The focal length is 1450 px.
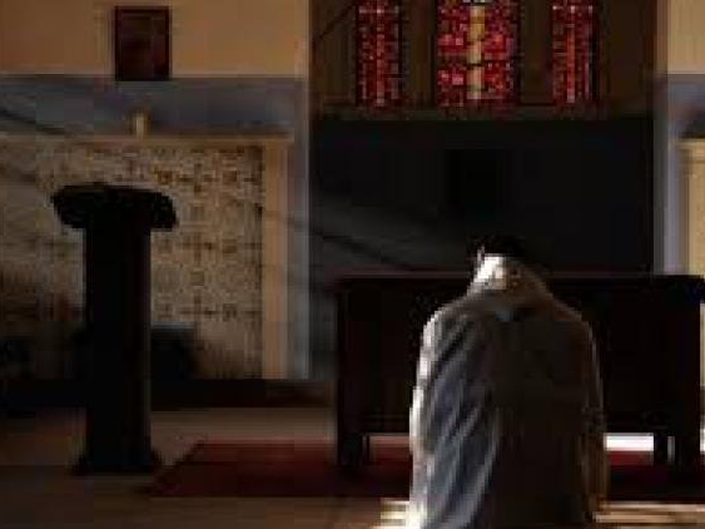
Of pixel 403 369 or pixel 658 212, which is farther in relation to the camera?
pixel 658 212

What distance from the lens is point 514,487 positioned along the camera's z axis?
5.80 metres

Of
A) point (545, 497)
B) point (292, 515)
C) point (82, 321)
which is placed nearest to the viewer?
point (545, 497)

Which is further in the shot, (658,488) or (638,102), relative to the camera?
(638,102)

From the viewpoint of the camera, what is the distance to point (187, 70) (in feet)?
42.5

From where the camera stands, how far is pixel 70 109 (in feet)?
42.7

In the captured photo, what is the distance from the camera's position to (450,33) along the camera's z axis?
14.0m

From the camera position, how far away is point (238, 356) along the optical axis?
1279 cm

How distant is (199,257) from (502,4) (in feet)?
12.9

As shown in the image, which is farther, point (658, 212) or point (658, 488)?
point (658, 212)

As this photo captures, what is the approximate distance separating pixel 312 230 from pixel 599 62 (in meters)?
3.25

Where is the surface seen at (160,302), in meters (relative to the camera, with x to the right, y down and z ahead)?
(-1.69, 0.34, 12.79)

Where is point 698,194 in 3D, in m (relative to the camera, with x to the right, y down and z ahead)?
(2.84, -0.57, 11.91)

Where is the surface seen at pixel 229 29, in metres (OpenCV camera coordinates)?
(-1.10, -2.10, 12.96)

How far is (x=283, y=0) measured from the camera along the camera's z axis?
13.0 meters

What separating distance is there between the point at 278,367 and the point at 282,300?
0.60 meters

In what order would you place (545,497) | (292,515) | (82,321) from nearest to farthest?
1. (545,497)
2. (292,515)
3. (82,321)

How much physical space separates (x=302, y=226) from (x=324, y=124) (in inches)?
44.5

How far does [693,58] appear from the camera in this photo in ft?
39.7

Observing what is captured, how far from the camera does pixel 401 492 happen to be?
8.24 meters

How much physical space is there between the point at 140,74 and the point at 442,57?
117 inches

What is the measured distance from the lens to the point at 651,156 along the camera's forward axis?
13590 mm

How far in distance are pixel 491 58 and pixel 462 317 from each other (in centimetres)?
835
